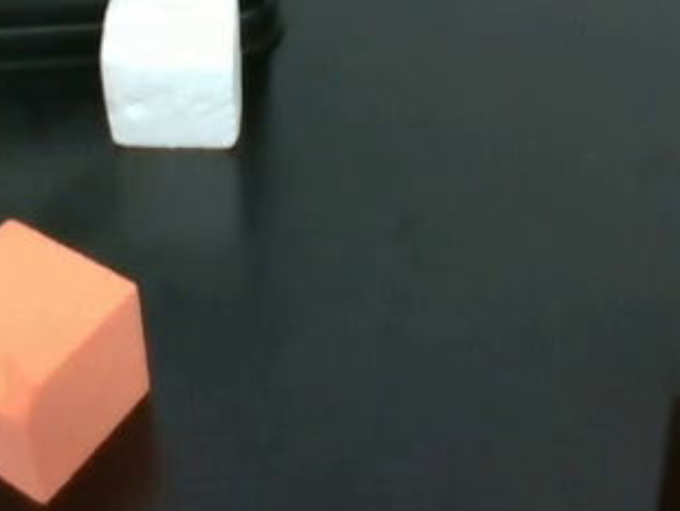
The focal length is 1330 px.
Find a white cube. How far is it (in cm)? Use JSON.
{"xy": [172, 69], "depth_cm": 36.8}
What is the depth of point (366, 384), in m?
0.311
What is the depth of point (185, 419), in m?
0.304
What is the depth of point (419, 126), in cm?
37.7
